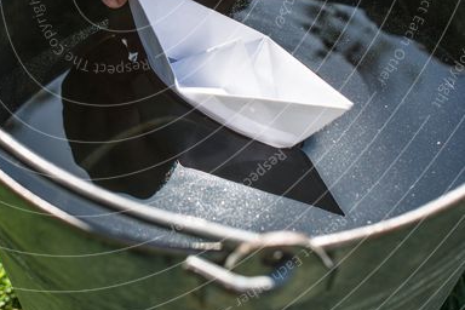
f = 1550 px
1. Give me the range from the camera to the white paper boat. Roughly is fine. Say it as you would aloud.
sixty-five centimetres
